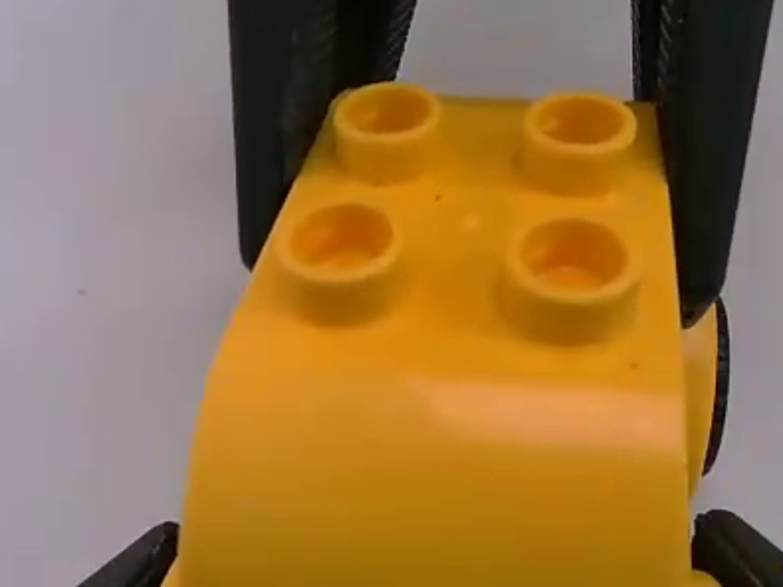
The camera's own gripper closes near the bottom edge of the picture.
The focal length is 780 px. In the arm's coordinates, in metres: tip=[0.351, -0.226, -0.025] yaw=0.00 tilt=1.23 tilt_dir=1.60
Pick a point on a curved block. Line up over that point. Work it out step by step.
Curved block: at (439, 544)
Spot straight below the gripper: (447, 562)
Offset right in the picture ≈ 0.002 m
Offset up in the picture ≈ -0.017 m, after correcting for the viewing angle (in raw pixels, the point is above the landing spot)
Picture right, in the arm's axes = (cos(yaw), sin(yaw)) = (cos(0.00), sin(0.00)) = (1.000, 0.000)
Picture up, in the arm's axes = (-sin(yaw), cos(yaw)) = (0.000, 1.000)
Move = offset right × picture right + offset up × picture up = 0.002 × (1.000, 0.000) + (-0.017) × (0.000, 1.000) = (0.002, -0.017) m
Goal = tip + move = (0.351, -0.226) + (0.002, -0.017) = (0.353, -0.243) m
Length of the move = √(0.002² + (-0.017)²) = 0.017 m
Lined up already (within 0.02 m)? 0.017 < 0.02, so yes
